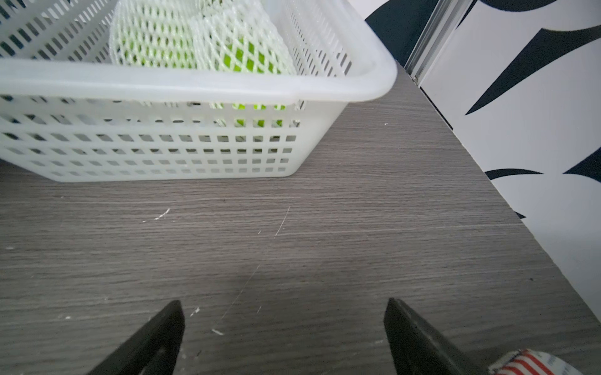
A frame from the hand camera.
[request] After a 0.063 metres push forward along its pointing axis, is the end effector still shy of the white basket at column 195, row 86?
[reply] no
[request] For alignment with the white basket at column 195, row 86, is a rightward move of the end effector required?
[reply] no
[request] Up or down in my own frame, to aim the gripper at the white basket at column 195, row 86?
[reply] up
